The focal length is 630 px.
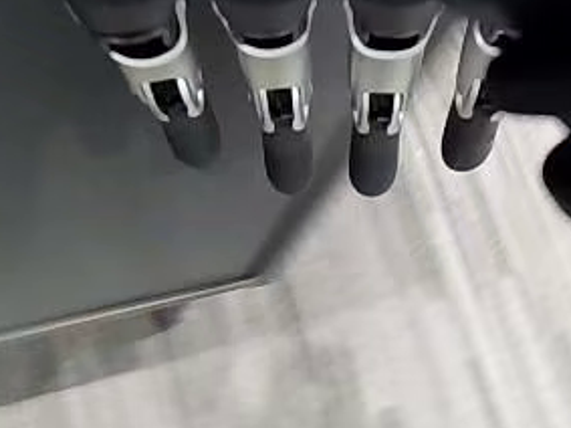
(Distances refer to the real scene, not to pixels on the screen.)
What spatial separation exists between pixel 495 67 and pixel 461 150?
0.553 feet

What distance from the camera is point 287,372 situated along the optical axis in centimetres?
65.0

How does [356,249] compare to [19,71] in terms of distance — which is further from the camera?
[356,249]

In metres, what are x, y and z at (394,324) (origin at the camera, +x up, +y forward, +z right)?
(-0.128, 0.717, 0.125)

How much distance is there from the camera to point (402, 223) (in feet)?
2.556

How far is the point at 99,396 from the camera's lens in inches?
23.04

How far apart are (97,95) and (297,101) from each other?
6.0 centimetres

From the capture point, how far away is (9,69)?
6.66 inches

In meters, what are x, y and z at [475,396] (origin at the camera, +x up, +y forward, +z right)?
(-0.215, 0.713, 0.222)

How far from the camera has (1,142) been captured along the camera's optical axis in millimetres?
195

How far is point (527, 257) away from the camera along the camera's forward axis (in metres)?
0.823

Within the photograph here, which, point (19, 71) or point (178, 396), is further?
point (178, 396)

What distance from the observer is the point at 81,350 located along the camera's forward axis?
0.597m

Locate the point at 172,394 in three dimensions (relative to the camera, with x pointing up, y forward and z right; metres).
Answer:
(-0.174, 0.606, -0.110)

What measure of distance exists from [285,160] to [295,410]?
497mm

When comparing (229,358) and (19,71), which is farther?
(229,358)

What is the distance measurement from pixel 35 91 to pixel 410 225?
0.644m

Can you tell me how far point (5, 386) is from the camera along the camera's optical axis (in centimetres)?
56.5

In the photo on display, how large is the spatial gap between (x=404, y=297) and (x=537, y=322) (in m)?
0.195

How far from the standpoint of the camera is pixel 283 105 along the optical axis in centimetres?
16.9

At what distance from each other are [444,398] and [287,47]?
0.630 m
